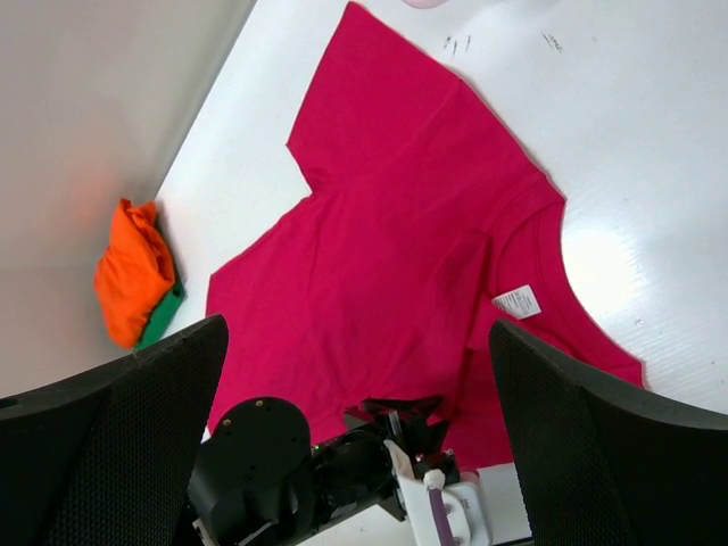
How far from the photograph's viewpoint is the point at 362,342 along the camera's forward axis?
1.623ft

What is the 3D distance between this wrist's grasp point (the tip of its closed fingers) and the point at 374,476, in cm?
21.0

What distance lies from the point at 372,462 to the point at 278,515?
8.2 cm

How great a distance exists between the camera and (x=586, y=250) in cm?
34.2

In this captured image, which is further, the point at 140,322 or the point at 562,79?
the point at 140,322

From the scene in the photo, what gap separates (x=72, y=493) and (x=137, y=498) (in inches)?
0.91

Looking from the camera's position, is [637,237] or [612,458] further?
[637,237]

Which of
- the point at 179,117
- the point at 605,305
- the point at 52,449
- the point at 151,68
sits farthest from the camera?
the point at 179,117

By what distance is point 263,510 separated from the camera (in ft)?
0.82

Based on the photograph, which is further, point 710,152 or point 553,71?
point 553,71

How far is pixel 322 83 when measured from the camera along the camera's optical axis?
20.63 inches

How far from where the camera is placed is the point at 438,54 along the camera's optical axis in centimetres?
41.9

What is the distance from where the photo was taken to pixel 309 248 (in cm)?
55.1

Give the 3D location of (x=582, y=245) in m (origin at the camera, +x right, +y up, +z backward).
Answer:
(0.161, 0.019, -0.343)

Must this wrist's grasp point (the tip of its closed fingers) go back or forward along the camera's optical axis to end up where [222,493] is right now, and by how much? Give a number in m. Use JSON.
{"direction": "forward", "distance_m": 0.078}

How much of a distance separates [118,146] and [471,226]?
2.122ft

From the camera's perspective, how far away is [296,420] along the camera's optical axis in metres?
0.26

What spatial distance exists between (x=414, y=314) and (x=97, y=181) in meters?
0.67

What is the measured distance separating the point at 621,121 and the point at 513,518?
340mm

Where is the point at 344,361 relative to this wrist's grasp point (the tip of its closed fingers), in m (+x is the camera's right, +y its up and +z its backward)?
(-0.029, -0.087, -0.369)

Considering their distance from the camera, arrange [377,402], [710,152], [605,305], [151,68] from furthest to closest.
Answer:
1. [151,68]
2. [377,402]
3. [605,305]
4. [710,152]

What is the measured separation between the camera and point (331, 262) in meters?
0.52

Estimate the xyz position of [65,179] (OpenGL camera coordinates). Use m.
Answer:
(-0.527, 0.154, -0.753)

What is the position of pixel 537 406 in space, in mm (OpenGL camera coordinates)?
(38, -32, -105)

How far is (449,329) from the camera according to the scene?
41.7 centimetres

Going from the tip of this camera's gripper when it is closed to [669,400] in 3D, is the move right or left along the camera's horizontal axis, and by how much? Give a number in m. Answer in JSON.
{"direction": "right", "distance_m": 0.060}

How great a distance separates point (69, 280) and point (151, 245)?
0.31 m
